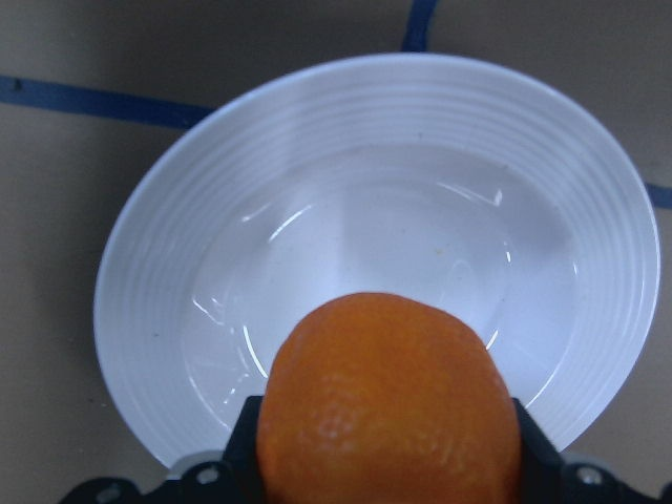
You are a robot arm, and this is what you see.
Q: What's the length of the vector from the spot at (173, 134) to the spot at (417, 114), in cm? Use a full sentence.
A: The Euclidean distance from the spot at (173, 134) to the spot at (417, 114) measures 9.2 centimeters.
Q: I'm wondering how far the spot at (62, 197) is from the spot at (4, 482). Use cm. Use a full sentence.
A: The spot at (4, 482) and the spot at (62, 197) are 17.1 centimeters apart.
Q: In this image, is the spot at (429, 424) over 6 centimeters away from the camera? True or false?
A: true
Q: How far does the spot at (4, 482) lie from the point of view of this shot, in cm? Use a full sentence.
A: The distance between the camera and the spot at (4, 482) comes out to 25.6 centimeters.
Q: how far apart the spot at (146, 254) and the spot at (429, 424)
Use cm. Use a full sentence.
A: The Euclidean distance from the spot at (146, 254) to the spot at (429, 424) measures 11.4 centimeters.
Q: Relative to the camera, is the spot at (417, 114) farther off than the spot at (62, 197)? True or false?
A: false
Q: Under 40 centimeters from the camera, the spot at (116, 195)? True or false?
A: true
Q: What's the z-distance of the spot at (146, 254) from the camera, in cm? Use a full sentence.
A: In this image, the depth of the spot at (146, 254) is roughly 17.3 centimeters.
